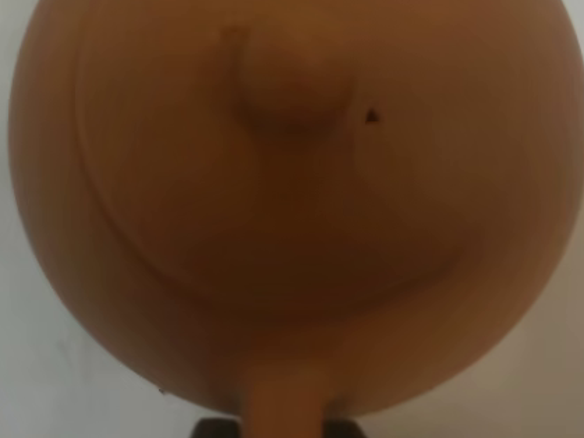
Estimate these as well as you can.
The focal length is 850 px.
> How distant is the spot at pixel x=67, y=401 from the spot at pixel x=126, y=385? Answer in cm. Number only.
1.5
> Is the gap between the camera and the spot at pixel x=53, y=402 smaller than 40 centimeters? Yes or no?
yes
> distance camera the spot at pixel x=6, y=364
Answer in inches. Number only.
8.0
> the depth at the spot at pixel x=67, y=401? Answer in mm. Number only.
206
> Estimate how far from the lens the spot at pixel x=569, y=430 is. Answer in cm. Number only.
19.5
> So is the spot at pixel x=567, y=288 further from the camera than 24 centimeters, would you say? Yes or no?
no
